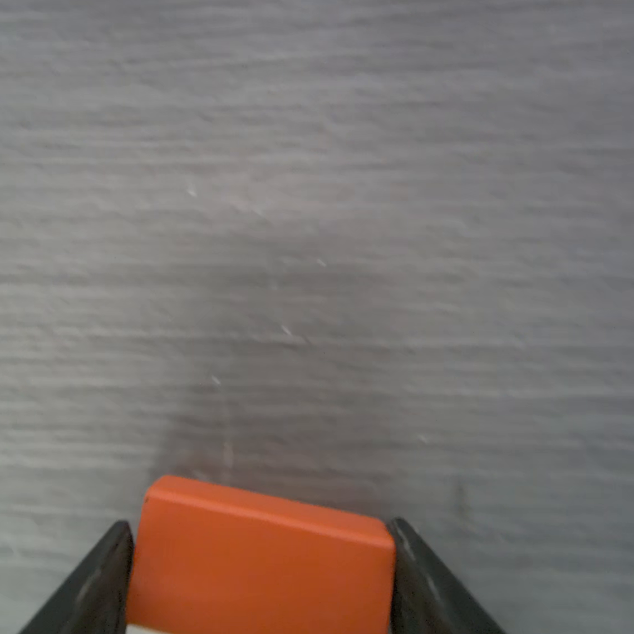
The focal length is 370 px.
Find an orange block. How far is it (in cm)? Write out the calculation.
Location: (263, 575)
Edge pixels: (135, 548), (389, 601)
Apparent span = sqrt((389 - 135)**2 + (601 - 548)**2) = 259 px
Actual span ~ 5.4 cm
Distance from the camera = focal length * actual span / apparent span = 370 * 5.4 / 259 = 7.7 cm
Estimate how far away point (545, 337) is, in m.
0.10
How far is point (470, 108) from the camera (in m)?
0.11
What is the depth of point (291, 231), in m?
0.11
